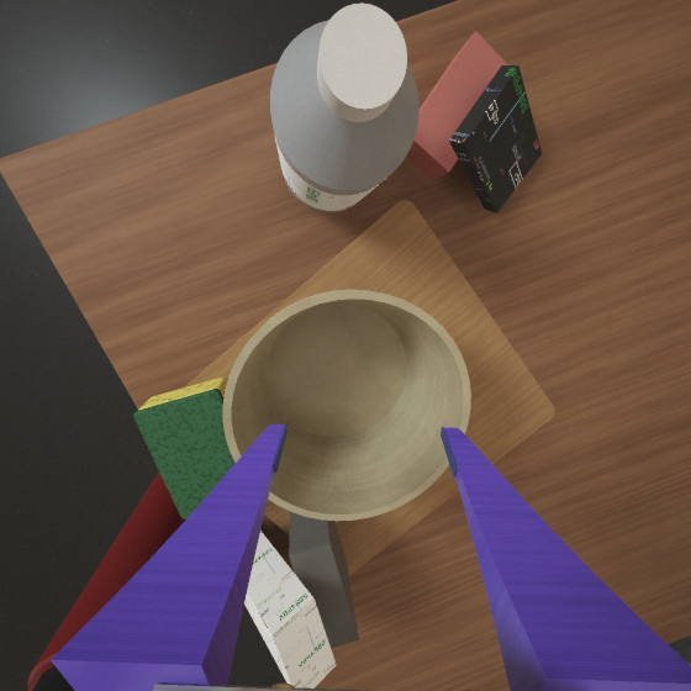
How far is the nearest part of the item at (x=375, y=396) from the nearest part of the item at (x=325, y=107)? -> Approximately 49 mm.
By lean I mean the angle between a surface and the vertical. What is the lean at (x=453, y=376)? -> Approximately 5 degrees.
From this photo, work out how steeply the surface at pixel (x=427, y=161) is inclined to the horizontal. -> Approximately 89 degrees.
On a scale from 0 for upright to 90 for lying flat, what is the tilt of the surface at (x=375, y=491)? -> Approximately 6 degrees.
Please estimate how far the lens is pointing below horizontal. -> Approximately 73 degrees.
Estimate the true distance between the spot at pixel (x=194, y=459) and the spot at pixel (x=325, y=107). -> Approximately 248 mm.
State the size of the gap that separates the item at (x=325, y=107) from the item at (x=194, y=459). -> Approximately 149 mm.
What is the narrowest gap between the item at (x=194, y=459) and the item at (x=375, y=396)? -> Approximately 18 mm.
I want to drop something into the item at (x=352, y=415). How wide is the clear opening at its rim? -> Approximately 145 mm.
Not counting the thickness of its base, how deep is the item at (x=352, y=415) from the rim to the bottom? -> Approximately 80 mm.
